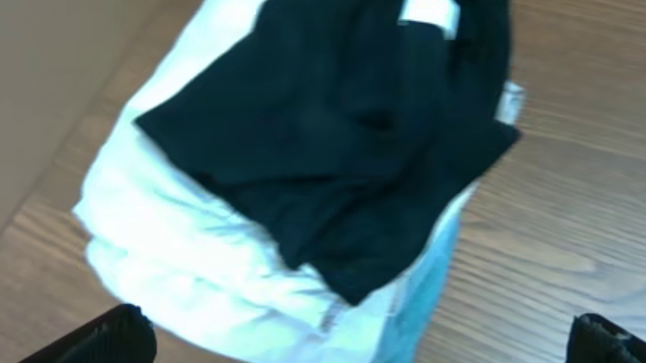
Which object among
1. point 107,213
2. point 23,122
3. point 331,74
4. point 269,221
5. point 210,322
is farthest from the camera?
point 23,122

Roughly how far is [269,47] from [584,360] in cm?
29.9

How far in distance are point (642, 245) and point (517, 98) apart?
0.447 feet

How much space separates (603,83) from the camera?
40.7 centimetres

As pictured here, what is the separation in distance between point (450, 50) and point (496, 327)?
0.637ft

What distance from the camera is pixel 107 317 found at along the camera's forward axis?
3.51 inches

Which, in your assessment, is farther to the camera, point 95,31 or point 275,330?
point 95,31

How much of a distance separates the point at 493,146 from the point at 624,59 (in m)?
0.196

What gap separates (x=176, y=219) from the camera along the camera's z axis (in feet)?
1.175

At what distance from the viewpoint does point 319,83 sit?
0.321m

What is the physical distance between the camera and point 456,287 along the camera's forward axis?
1.233 ft

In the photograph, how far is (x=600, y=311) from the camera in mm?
346

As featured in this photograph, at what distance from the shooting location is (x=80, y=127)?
20.28 inches

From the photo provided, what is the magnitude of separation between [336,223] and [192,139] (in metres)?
0.106

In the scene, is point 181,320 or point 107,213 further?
point 107,213

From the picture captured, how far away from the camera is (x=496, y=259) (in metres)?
0.376

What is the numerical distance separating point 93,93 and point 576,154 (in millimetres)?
446

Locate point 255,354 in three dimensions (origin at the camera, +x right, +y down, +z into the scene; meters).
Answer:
(-0.043, 0.111, 0.346)

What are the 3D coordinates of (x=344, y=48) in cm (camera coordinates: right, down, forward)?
(1.4, -8.5, 32.7)

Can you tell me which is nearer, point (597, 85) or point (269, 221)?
point (269, 221)

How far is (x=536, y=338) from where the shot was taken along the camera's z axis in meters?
0.350

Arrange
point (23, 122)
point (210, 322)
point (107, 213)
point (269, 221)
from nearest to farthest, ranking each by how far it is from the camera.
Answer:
1. point (269, 221)
2. point (210, 322)
3. point (107, 213)
4. point (23, 122)

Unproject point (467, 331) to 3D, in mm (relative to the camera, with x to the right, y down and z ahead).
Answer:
(101, 105, 362)
